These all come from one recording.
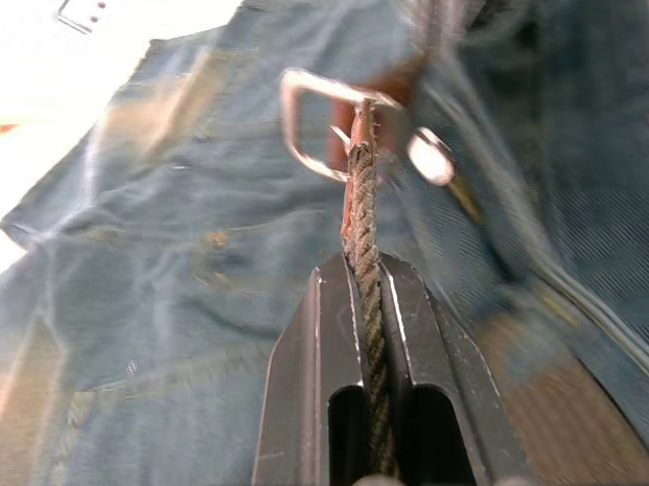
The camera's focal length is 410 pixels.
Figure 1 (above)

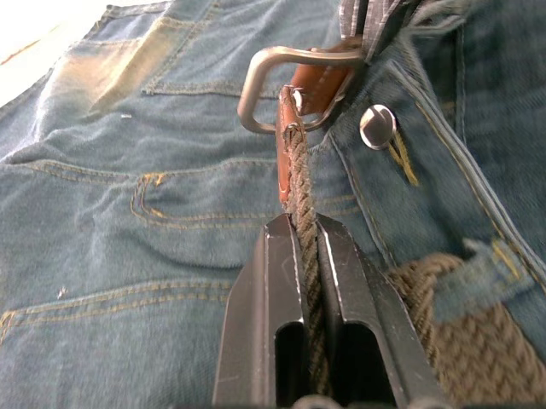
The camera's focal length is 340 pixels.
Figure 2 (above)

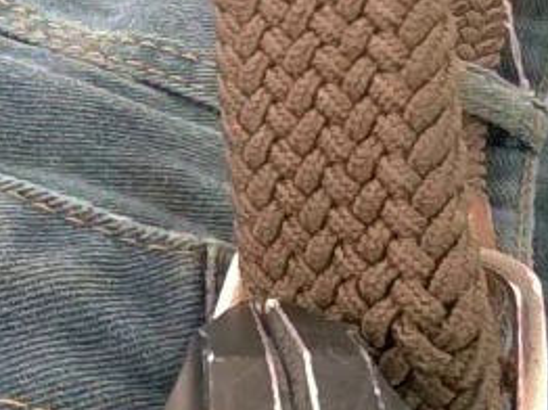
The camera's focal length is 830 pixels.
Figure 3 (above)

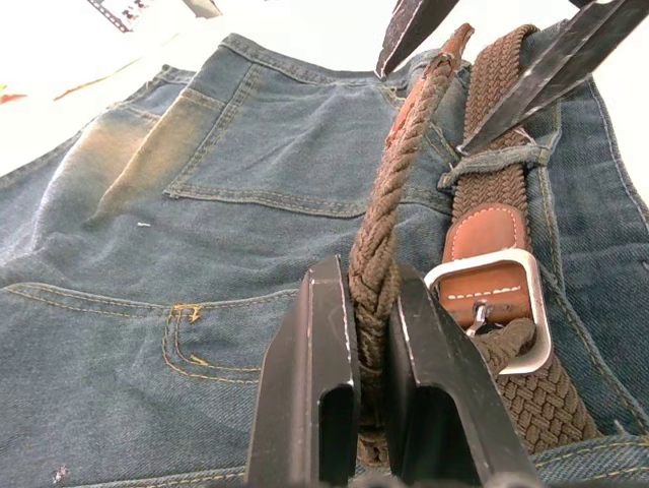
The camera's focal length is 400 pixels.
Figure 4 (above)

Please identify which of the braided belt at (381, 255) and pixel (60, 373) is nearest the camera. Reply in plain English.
The nearer one is the braided belt at (381, 255).
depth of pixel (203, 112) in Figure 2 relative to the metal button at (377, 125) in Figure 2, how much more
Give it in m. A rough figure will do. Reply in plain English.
It's 0.10 meters farther away.
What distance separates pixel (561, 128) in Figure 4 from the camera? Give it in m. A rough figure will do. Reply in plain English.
0.21 meters, roughly.
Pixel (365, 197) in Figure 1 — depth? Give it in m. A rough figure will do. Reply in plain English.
I'd estimate 0.09 meters.
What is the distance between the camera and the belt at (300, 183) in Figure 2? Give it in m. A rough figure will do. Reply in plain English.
Roughly 0.09 meters from the viewpoint.
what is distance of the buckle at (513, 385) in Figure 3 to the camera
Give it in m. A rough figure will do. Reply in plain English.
Its depth is about 0.09 meters.
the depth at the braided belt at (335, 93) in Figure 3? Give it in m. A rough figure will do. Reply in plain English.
About 0.09 meters from the camera.
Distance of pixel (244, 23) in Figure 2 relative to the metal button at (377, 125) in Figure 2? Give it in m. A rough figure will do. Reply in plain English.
0.22 meters or so.
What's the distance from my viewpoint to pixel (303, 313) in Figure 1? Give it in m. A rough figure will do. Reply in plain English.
The camera is 0.07 meters from pixel (303, 313) in Figure 1.
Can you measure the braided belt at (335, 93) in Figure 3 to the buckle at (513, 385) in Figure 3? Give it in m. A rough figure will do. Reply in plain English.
About 0.04 meters, straight-line.
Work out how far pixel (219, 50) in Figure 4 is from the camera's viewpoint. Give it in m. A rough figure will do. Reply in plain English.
Roughly 0.35 meters.
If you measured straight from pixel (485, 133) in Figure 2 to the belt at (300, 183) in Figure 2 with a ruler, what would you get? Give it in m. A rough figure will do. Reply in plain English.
~0.09 meters
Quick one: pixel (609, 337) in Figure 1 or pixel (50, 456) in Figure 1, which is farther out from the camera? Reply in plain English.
That would be pixel (50, 456) in Figure 1.
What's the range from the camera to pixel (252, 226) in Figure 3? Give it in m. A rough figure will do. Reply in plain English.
The camera is 0.09 meters from pixel (252, 226) in Figure 3.
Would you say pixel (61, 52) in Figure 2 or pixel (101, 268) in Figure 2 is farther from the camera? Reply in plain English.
pixel (61, 52) in Figure 2
